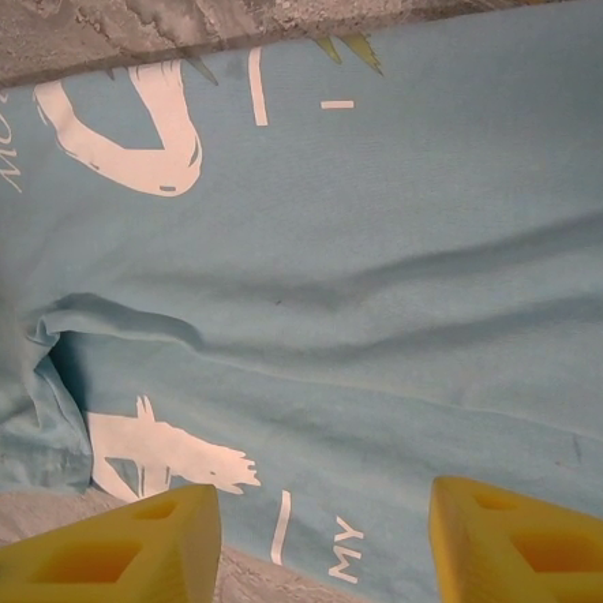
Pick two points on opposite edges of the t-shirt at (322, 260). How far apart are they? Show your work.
Real span ≈ 21.7 cm
Opposite edges: (300, 41), (357, 594)
Span in pixels = √((357 - 300)² + (594 - 41)²) = 556 px
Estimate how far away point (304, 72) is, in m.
0.188
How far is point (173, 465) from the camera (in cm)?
26.5
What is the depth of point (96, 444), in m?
0.297
